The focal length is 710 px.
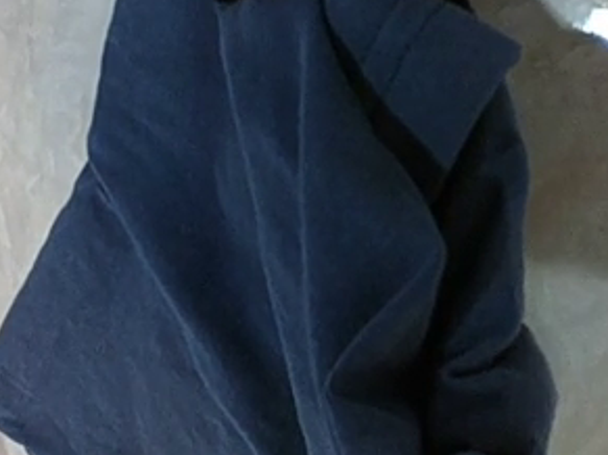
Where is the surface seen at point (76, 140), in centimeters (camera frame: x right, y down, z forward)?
(-10.1, -3.6, 30.4)

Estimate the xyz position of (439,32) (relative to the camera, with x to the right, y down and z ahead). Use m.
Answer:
(0.022, -0.032, 0.113)

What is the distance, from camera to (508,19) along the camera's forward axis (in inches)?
7.24

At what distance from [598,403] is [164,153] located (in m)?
0.15

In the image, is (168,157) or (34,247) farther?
(34,247)

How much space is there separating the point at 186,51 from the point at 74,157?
11.3 cm

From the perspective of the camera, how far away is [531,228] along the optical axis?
0.630ft

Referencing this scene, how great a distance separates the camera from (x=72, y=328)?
0.868 feet

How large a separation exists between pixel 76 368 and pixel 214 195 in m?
0.11

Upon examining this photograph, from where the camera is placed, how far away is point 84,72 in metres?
0.29

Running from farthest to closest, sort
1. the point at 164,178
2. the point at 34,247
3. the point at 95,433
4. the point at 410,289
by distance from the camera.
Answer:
1. the point at 34,247
2. the point at 95,433
3. the point at 164,178
4. the point at 410,289

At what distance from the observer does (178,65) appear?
22.1 cm

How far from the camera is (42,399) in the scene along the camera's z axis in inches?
10.87

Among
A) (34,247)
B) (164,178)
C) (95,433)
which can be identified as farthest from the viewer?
(34,247)

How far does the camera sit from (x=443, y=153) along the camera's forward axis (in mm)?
116

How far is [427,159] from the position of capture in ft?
0.39

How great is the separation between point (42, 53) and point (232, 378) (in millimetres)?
198

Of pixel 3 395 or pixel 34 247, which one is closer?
pixel 3 395

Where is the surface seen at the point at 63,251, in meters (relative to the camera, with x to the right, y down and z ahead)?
(-0.090, 0.010, 0.257)

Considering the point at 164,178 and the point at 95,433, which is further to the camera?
the point at 95,433

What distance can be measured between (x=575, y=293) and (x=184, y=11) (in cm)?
14.6

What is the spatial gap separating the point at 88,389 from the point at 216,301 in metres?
0.10

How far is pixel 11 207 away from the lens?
349mm
